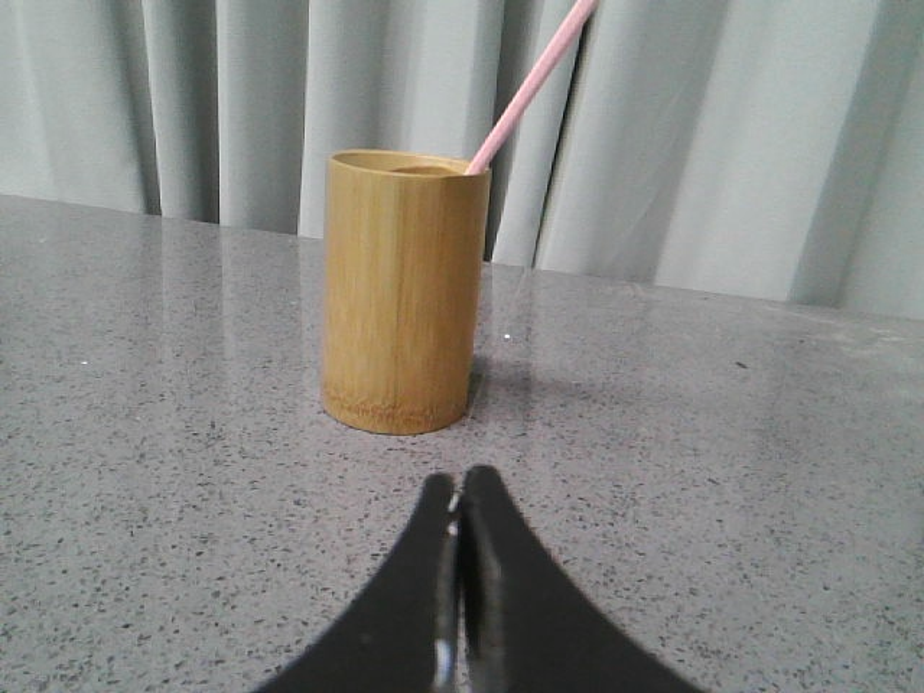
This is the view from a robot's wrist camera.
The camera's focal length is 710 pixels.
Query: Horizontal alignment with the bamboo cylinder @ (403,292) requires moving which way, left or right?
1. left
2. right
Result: 1.
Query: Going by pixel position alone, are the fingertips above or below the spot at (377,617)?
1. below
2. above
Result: 2.
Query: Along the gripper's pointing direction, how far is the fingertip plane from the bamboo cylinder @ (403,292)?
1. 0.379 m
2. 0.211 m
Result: 2.
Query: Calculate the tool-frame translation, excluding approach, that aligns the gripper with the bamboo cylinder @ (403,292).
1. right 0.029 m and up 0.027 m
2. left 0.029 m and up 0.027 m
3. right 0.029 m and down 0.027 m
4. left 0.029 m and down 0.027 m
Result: 4.
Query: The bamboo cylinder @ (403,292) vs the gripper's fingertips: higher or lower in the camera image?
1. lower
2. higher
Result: 2.
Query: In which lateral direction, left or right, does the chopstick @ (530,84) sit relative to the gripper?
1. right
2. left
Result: 1.
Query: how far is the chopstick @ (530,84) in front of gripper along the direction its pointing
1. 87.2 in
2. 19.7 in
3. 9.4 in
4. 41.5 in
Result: 3.
